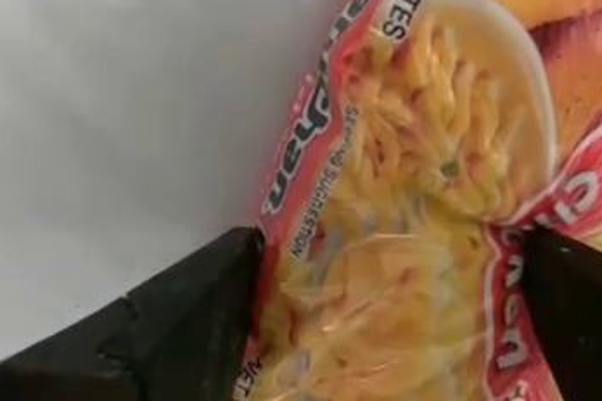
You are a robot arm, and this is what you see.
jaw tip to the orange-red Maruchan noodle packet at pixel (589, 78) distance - 0.05 m.
